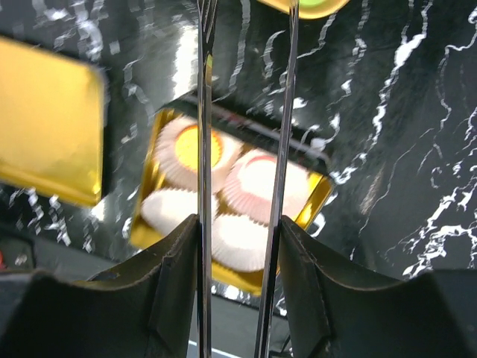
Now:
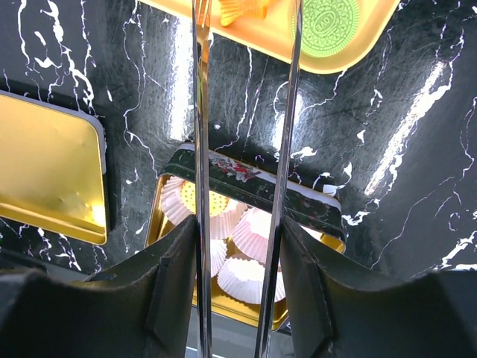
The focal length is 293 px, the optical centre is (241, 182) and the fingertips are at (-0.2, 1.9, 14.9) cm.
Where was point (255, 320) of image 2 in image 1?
[245, 289]
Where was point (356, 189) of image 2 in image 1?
[343, 142]
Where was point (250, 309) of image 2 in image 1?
[240, 277]
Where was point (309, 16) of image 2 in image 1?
out of view
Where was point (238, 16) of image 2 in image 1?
out of view
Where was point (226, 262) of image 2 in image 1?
[217, 220]
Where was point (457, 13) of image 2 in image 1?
out of view
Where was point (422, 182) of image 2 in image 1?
[405, 134]
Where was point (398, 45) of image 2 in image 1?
out of view
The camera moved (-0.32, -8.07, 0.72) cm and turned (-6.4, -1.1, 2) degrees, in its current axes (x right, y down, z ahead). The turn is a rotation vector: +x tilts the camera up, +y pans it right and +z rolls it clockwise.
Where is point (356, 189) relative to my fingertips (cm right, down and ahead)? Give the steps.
Match in image 1: (343, 142)
Lens distortion: small
Corrected for the turn = (343, 142) rotated by (6.4, 1.1, -2) degrees = (350, 104)
Disparity in y = 104 - 189 = -85 px
Pixels from centre = 104 - 182 = -78 px
Depth = (focal length * move down - pixels from centre * move ahead) / disparity = (293 * (-8.07) - (-78) * 0.72) / (-85) = (-2364.51 - (-56.16)) / (-85) = -2308.35 / (-85) = 27.2 cm
Right of the camera = (x - centre x) * depth / focal length = (356 - 241) * 27.2 / 293 = 10.7 cm
Down from the camera = (y - centre y) * depth / focal length = (189 - 182) * 27.2 / 293 = 0.6 cm
From the fingertips = (right, down, depth) - fingertips = (10.7, 0.6, 27.2) - (-0.2, 1.9, 14.9) = (10.9, -1.3, 12.3) cm
Is that point where the fingertips would close? no
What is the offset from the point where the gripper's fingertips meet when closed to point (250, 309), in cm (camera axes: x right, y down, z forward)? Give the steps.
Match in image 1: (240, 277)
Lens distortion: small
Corrected for the turn = (240, 277) rotated by (6.4, 1.1, -2) degrees = (248, 242)
Disparity in y = 242 - 309 = -67 px
Pixels from centre = 242 - 182 = 60 px
Depth = (focal length * move down - pixels from centre * move ahead) / disparity = (293 * (-8.07) - 60 * 0.72) / (-67) = (-2364.51 - 43.2) / (-67) = -2407.71 / (-67) = 35.9 cm
Right of the camera = (x - centre x) * depth / focal length = (250 - 241) * 35.9 / 293 = 1.1 cm
Down from the camera = (y - centre y) * depth / focal length = (309 - 182) * 35.9 / 293 = 15.6 cm
From the fingertips = (right, down, depth) - fingertips = (1.1, 15.6, 35.9) - (-0.2, 1.9, 14.9) = (1.3, 13.7, 21.0) cm
Is that point where the fingertips would close? no
